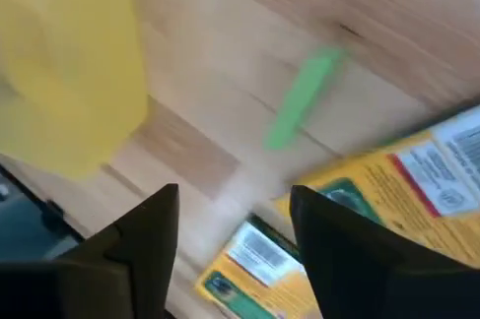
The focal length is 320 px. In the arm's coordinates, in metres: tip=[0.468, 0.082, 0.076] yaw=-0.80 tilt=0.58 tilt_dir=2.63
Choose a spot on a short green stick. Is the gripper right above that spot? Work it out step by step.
Short green stick: pixel (304, 97)
Going straight down, the gripper lands at: (307, 113)
Gap right in the image ≈ -0.003 m
Gap up in the image ≈ 0.008 m
Image right, in the arm's axes = (cos(yaw), sin(yaw)) = (cos(-0.80), sin(-0.80)) = (0.697, -0.717)
Image up, in the arm's axes = (-sin(yaw), cos(yaw)) = (0.717, 0.697)
Move = gap right × image right + gap up × image up = -0.003 × (0.697, -0.717) + 0.008 × (0.717, 0.697) = (0.004, 0.008) m
Target = tip + move = (0.468, 0.082) + (0.004, 0.008) = (0.472, 0.090) m
Length of the move = √(0.004² + 0.008²) = 0.009 m
Lined up (within 0.02 m)? 0.009 < 0.02, so yes
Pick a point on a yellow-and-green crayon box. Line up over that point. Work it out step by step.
Yellow-and-green crayon box: pixel (422, 191)
Going straight down, the gripper lands at: (307, 113)
Gap right in the image ≈ 0.060 m
Gap up in the image ≈ -0.022 m
Image right, in the arm's axes = (cos(yaw), sin(yaw)) = (cos(-0.80), sin(-0.80)) = (0.697, -0.717)
Image up, in the arm's axes = (-sin(yaw), cos(yaw)) = (0.717, 0.697)
Move = gap right × image right + gap up × image up = 0.060 × (0.697, -0.717) + (-0.022) × (0.717, 0.697) = (0.026, -0.058) m
Target = tip + move = (0.468, 0.082) + (0.026, -0.058) = (0.494, 0.024) m
Length of the move = √(0.026² + (-0.058)²) = 0.064 m
Lined up already (within 0.02 m)? 0.064 ≥ 0.02, so no
